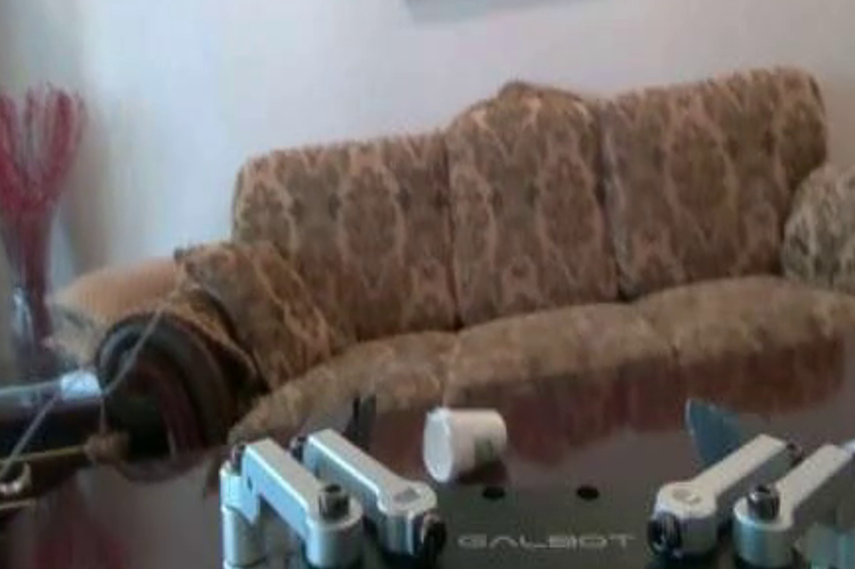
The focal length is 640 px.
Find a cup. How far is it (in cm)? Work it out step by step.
Position in the image: (461, 440)
Edge pixels: (422, 444), (505, 444)
Apparent size = 505 - 422 = 83 px
Actual size ≈ 10.9 cm
Distance from the camera = focal length * actual size / apparent size = 640 * 10.9 / 83 = 84.0 cm
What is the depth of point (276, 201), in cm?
209.9
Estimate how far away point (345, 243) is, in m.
2.067
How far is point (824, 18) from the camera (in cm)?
236.8
